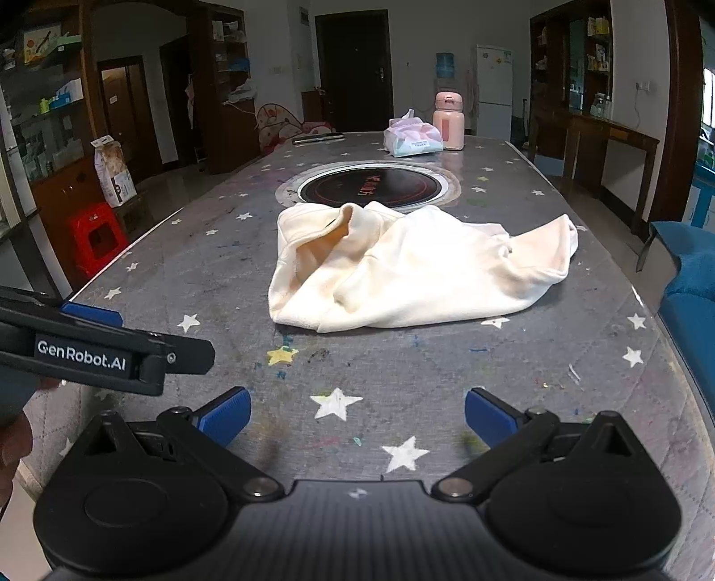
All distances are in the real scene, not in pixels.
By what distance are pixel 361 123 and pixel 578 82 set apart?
10.505ft

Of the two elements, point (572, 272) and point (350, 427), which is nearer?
point (350, 427)

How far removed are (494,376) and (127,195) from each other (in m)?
2.409

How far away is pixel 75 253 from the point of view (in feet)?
4.825

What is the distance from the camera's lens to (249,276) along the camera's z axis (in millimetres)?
331

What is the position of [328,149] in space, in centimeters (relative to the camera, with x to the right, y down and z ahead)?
(-7.5, -42.6, 81.8)

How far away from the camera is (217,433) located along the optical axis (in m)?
0.099

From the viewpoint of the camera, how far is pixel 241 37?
3.019m

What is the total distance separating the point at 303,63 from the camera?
3631mm

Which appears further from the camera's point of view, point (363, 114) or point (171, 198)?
point (363, 114)

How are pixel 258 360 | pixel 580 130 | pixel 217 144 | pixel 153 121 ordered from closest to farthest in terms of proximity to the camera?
pixel 258 360
pixel 580 130
pixel 217 144
pixel 153 121

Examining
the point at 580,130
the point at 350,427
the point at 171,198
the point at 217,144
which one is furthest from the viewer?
the point at 217,144

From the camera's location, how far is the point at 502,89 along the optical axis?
3.371 meters

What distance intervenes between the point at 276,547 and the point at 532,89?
529.5 cm

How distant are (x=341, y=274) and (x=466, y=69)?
16.341 ft

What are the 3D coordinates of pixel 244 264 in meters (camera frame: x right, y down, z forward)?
(-0.125, -0.049, 0.353)

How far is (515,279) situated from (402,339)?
105 mm

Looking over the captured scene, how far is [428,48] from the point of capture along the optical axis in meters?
3.566

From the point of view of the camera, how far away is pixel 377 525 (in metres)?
0.046

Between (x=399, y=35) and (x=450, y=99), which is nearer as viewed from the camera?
(x=450, y=99)

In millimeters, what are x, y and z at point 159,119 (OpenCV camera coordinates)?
(-2933, -2823, 3708)

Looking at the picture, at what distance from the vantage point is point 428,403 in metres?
0.201

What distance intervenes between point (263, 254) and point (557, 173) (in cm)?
395.0
